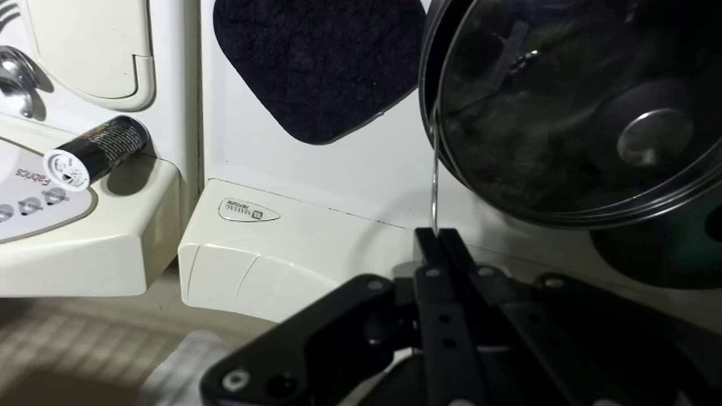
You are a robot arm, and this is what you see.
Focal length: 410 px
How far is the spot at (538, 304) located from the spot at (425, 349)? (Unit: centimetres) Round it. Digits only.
3
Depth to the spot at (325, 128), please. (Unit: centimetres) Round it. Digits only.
39
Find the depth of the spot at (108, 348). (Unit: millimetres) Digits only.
662
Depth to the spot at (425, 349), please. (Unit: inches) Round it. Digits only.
3
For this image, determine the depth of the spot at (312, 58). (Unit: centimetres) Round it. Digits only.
35
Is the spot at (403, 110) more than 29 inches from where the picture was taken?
nope
